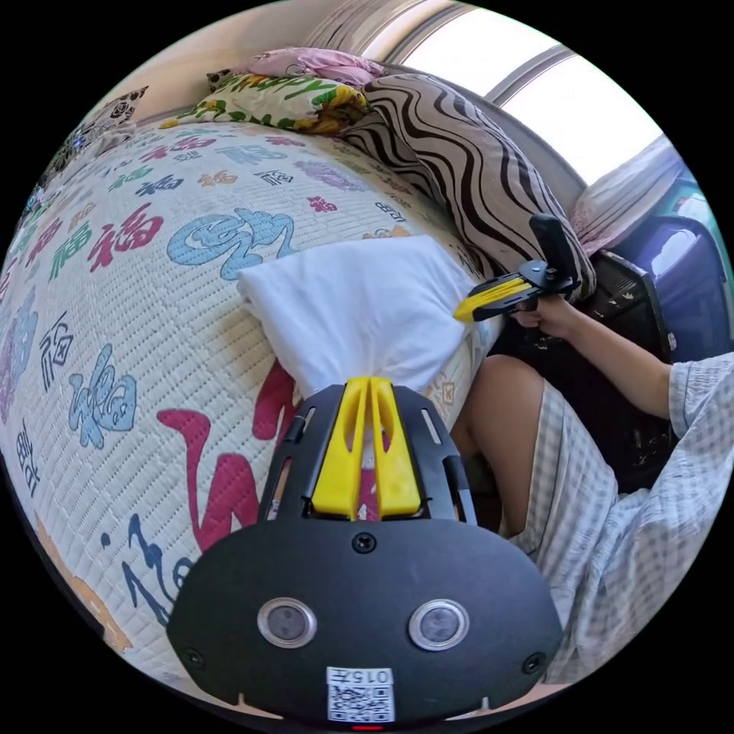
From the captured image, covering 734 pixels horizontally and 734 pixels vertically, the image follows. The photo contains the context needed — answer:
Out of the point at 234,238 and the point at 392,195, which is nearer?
the point at 234,238

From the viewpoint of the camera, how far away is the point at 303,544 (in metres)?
0.045

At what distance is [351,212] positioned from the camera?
0.344 m

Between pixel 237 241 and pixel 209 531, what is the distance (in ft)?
1.040

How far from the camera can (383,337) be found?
0.229 m

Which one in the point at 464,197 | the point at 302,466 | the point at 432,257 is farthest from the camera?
the point at 464,197

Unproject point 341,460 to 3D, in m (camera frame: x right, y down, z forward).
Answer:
(-0.011, 0.032, 0.076)

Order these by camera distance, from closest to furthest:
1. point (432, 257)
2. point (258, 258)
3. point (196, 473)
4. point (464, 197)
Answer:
point (196, 473) < point (258, 258) < point (432, 257) < point (464, 197)

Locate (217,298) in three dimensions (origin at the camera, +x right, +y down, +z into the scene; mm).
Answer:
(-161, -81, 184)

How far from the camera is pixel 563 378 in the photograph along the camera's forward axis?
0.435 metres

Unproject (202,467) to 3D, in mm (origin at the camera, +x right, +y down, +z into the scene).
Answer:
(-138, 76, 134)

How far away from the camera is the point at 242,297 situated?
0.192 metres

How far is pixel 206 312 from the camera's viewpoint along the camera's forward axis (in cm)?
17.5

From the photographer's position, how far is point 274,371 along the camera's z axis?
193mm

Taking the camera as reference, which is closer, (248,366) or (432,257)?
(248,366)

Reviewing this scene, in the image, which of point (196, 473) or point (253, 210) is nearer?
point (196, 473)

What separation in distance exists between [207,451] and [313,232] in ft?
1.034

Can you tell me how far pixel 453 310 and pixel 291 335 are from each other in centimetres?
23.9

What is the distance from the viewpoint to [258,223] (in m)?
0.236

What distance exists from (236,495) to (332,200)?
481 mm

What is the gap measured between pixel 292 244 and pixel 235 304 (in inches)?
4.92

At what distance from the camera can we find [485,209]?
1.376ft

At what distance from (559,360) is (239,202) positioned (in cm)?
78.8
